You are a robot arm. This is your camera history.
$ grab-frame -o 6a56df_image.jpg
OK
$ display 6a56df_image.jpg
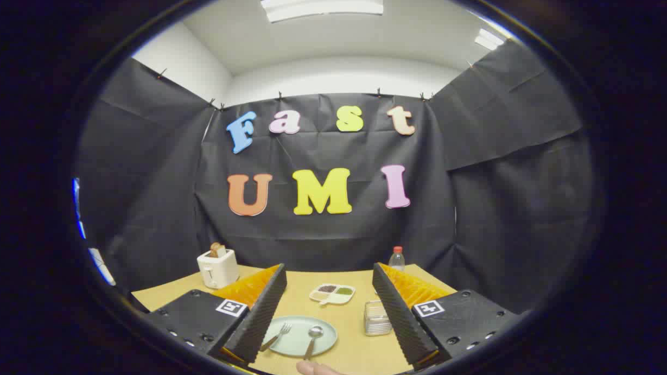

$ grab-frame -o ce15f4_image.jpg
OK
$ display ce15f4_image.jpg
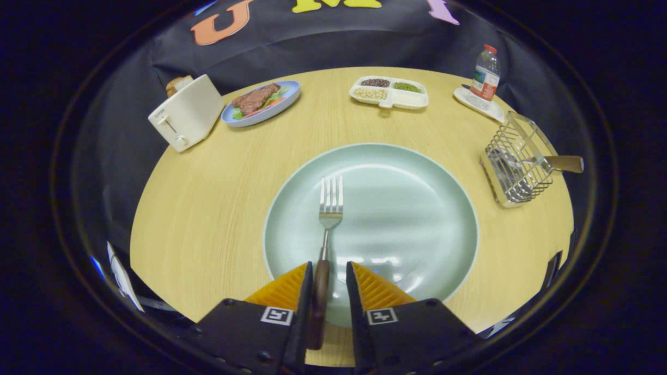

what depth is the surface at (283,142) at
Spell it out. Twenty-six centimetres
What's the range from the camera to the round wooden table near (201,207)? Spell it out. Twenty-one centimetres
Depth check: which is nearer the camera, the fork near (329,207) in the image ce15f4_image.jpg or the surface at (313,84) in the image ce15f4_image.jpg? The fork near (329,207) in the image ce15f4_image.jpg
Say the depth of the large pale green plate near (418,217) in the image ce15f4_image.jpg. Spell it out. Sixteen centimetres
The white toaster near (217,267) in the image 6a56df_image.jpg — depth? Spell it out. Forty-seven centimetres
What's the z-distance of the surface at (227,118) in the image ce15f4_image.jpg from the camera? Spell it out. Thirty-one centimetres
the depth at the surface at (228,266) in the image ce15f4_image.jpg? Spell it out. Sixteen centimetres
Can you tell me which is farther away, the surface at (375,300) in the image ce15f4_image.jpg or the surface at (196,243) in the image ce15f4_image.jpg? The surface at (196,243) in the image ce15f4_image.jpg
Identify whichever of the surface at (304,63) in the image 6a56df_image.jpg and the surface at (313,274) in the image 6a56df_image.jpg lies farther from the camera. The surface at (304,63) in the image 6a56df_image.jpg
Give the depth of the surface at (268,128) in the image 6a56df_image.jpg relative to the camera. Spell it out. One hundred nine centimetres
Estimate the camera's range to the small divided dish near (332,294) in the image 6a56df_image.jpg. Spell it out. Fifty-three centimetres
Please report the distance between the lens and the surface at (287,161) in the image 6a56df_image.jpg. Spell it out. One hundred six centimetres
